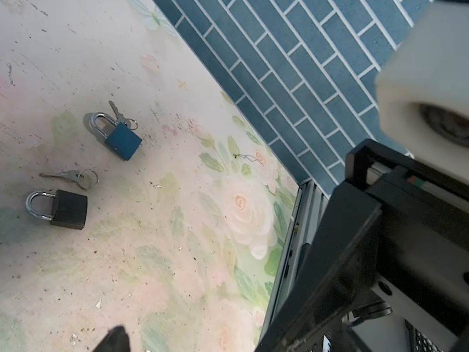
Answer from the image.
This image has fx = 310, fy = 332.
Q1. If someone looks at this photo as it is, which side, left or right, should they search for the smaller blue padlock at x=120, y=140?
A1. Left.

Q2. Would packing the dark padlock at x=68, y=203 away shrink the tally of items left of the gripper in the camera's view?
A2. Yes.

